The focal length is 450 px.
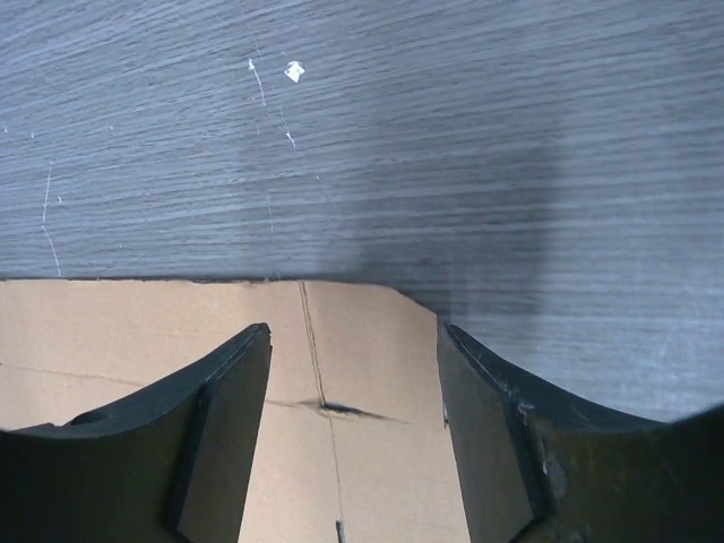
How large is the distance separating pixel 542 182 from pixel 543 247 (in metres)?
0.02

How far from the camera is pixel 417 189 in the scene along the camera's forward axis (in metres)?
0.16

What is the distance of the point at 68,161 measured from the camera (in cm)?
22.3

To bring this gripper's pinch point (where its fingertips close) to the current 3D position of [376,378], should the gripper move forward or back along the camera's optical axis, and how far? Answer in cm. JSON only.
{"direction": "forward", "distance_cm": 3.6}

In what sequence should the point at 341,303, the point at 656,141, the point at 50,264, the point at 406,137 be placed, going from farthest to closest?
the point at 50,264 → the point at 341,303 → the point at 406,137 → the point at 656,141

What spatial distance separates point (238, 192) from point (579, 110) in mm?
131

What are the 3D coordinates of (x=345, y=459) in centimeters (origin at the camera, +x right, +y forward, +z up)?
(-0.5, 20.2, -8.4)

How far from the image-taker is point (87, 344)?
253mm

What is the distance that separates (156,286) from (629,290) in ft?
0.67

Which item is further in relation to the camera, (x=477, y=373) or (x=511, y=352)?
(x=511, y=352)

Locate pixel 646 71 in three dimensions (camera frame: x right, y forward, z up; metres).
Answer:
(0.083, 0.126, 0.059)

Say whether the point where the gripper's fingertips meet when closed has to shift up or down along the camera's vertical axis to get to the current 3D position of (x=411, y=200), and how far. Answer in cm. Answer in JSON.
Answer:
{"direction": "up", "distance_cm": 4.5}

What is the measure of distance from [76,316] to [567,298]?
0.25m

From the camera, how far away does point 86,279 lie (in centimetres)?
24.0

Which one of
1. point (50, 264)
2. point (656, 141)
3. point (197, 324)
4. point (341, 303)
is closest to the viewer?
point (656, 141)

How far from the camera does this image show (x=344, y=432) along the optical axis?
0.20 m

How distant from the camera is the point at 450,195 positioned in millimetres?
155

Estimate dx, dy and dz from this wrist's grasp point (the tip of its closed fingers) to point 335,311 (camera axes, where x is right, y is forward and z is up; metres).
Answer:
(-0.006, 0.036, 0.003)

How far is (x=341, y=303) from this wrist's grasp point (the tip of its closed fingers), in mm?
35

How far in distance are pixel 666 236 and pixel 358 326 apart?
0.11 m

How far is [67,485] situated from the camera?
52 mm

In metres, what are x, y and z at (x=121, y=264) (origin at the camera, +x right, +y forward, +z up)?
(-0.120, 0.227, 0.006)

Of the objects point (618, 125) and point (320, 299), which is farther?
point (320, 299)

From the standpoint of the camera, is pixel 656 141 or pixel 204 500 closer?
pixel 204 500

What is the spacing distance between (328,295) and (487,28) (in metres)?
0.11

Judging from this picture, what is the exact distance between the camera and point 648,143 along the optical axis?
13.0cm

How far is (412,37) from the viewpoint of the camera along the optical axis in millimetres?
147
